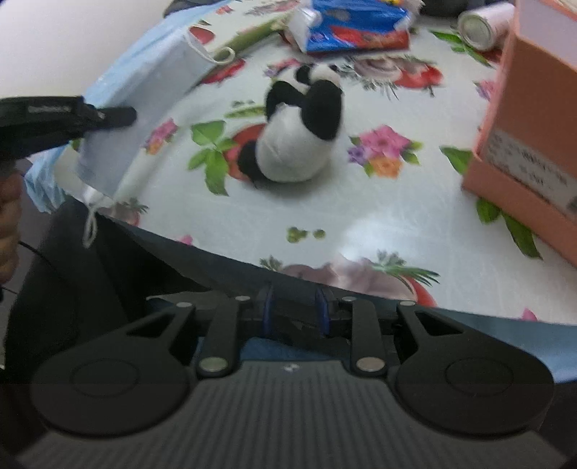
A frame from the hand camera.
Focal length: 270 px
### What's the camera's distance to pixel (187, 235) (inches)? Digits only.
8.0

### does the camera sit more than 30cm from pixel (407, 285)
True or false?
false

